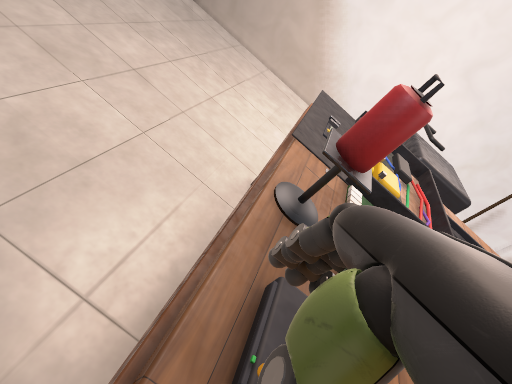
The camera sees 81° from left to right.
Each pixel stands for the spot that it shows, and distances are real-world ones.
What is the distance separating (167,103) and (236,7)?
2.26 m

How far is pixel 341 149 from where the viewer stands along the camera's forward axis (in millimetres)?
659

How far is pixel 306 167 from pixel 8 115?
132.3 cm

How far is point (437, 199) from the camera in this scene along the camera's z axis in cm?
145.4

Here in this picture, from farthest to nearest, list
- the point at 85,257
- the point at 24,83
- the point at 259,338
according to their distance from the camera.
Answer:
the point at 24,83 → the point at 85,257 → the point at 259,338

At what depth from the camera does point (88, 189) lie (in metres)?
1.32

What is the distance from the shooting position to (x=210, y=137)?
2.12 metres

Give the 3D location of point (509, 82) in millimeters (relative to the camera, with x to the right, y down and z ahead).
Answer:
(2645, -1142, 3100)

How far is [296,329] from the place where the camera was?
0.09m

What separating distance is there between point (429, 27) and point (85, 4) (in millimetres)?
3215

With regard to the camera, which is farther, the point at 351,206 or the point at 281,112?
the point at 281,112

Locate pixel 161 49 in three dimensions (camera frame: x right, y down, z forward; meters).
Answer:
(-0.789, -1.189, 2.480)

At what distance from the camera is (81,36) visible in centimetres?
195.3

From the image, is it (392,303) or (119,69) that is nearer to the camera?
(392,303)

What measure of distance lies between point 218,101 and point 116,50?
820 mm

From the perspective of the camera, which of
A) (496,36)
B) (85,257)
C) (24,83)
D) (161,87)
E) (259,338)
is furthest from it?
(496,36)

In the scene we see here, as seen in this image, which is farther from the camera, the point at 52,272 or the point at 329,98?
the point at 329,98

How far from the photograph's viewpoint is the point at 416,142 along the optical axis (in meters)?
2.77

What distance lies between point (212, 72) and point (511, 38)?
116.40 inches

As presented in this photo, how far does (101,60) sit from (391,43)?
2.93m

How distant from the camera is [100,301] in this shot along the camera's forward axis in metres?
1.08

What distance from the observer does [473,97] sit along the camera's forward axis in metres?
3.26

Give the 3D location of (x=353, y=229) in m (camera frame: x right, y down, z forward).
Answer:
(0.036, 0.014, 0.109)
